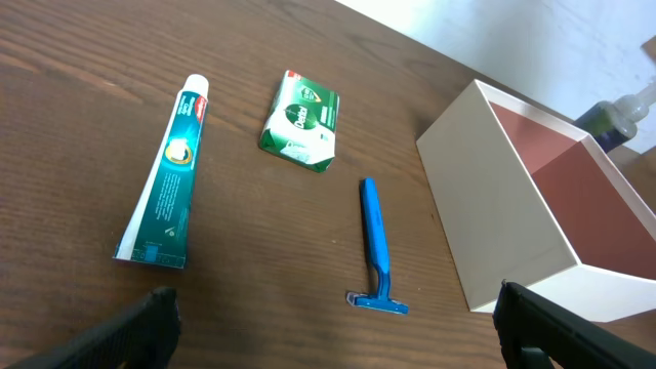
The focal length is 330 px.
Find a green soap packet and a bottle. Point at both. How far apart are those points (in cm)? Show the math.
Green soap packet: at (297, 138), depth ≈ 25.4 cm
Bottle: at (609, 121), depth ≈ 49.4 cm
Difference in the image plane ≈ 44.7 cm
Depth difference = 49.4 − 25.4 = 24.0 cm
Straight-line distance = √(difference in the image plane² + depth difference²) = √(44.7² + 24.0²) = 50.7 cm
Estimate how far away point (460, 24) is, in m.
0.566
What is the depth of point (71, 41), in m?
0.242
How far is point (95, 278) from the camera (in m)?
0.163
